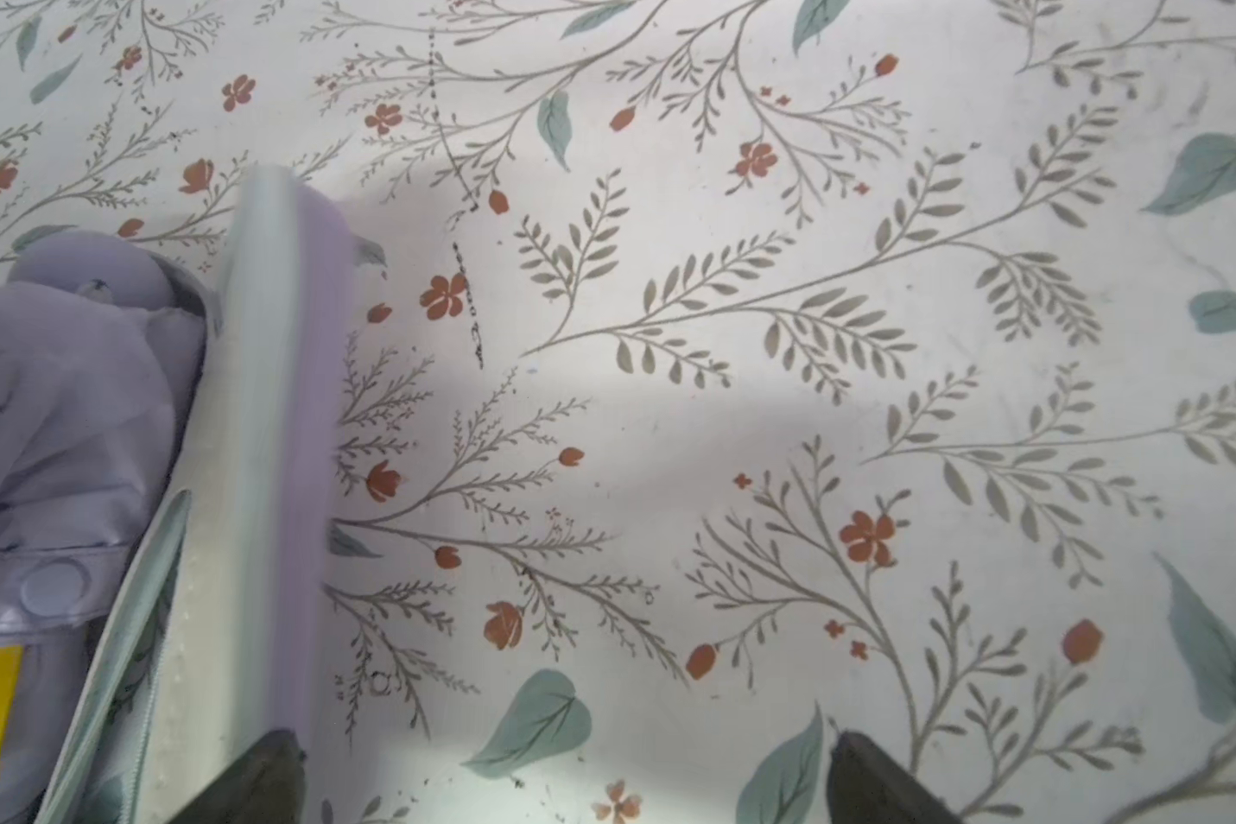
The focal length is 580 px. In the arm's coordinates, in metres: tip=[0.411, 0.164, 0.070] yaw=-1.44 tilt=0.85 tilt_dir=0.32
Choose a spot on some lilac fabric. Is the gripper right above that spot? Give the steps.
Lilac fabric: at (22, 390)
Spot straight below the gripper: (614, 738)
Offset right in the image ~ -0.147 m
Offset up in the image ~ 0.078 m
Image right, in the arm's axes = (cos(yaw), sin(yaw)) = (cos(-1.44), sin(-1.44)) = (0.130, -0.991)
Image up, in the arm's axes = (-sin(yaw), cos(yaw)) = (0.991, 0.130)
Move = offset right * image right + offset up * image up = -0.147 * (0.130, -0.991) + 0.078 * (0.991, 0.130) = (0.058, 0.156) m
New position = tip + move = (0.411, 0.164) + (0.058, 0.156) = (0.469, 0.320) m
Distance to move = sqrt(0.058**2 + 0.156**2) = 0.166 m
Lined up (within 0.02 m)? 0.166 >= 0.02, so no
